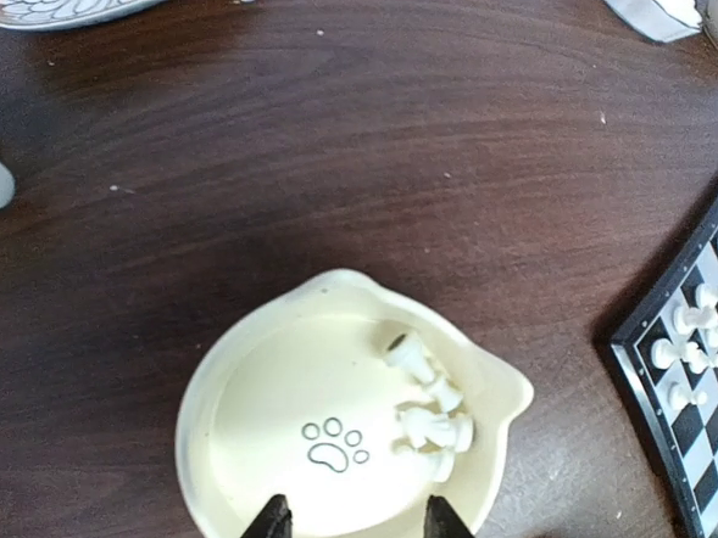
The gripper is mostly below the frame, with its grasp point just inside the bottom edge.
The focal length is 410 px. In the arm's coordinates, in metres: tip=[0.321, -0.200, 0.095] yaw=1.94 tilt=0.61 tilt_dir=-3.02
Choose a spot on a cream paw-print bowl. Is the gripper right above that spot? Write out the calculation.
Cream paw-print bowl: at (293, 403)
Spot straight below the gripper: (328, 454)
Offset right in the picture ≈ -0.015 m
Offset up in the picture ≈ 0.022 m
Picture right, in the arm's axes = (cos(yaw), sin(yaw)) = (cos(1.94), sin(1.94)) = (-0.361, 0.933)
Picture up, in the arm's axes = (-sin(yaw), cos(yaw)) = (-0.933, -0.361)
Move = offset right × picture right + offset up × picture up = -0.015 × (-0.361, 0.933) + 0.022 × (-0.933, -0.361) = (-0.015, -0.022) m
Target = tip + move = (0.321, -0.200) + (-0.015, -0.022) = (0.306, -0.222) m
Distance to move = √((-0.015)² + (-0.022)²) = 0.027 m
Lined up (within 0.02 m)? 0.027 ≥ 0.02, so no
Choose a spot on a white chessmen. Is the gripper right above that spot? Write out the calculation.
White chessmen: at (680, 394)
Spot straight below the gripper: (328, 454)
Offset right in the picture ≈ 0.214 m
Offset up in the picture ≈ 0.014 m
Picture right, in the arm's axes = (cos(yaw), sin(yaw)) = (cos(1.94), sin(1.94)) = (-0.361, 0.933)
Picture up, in the arm's axes = (-sin(yaw), cos(yaw)) = (-0.933, -0.361)
Move = offset right × picture right + offset up × picture up = 0.214 × (-0.361, 0.933) + 0.014 × (-0.933, -0.361) = (-0.090, 0.195) m
Target = tip + move = (0.321, -0.200) + (-0.090, 0.195) = (0.231, -0.005) m
Distance to move = √((-0.090)² + 0.195²) = 0.215 m
Lined up (within 0.02 m)? 0.215 ≥ 0.02, so no
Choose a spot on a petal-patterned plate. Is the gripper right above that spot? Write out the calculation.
Petal-patterned plate: at (55, 13)
Spot straight below the gripper: (328, 454)
Offset right in the picture ≈ -0.180 m
Offset up in the picture ≈ 0.236 m
Picture right, in the arm's axes = (cos(yaw), sin(yaw)) = (cos(1.94), sin(1.94)) = (-0.361, 0.933)
Picture up, in the arm's axes = (-sin(yaw), cos(yaw)) = (-0.933, -0.361)
Move = offset right × picture right + offset up × picture up = -0.180 × (-0.361, 0.933) + 0.236 × (-0.933, -0.361) = (-0.155, -0.253) m
Target = tip + move = (0.321, -0.200) + (-0.155, -0.253) = (0.166, -0.453) m
Distance to move = √((-0.155)² + (-0.253)²) = 0.297 m
Lined up (within 0.02 m)? 0.297 ≥ 0.02, so no
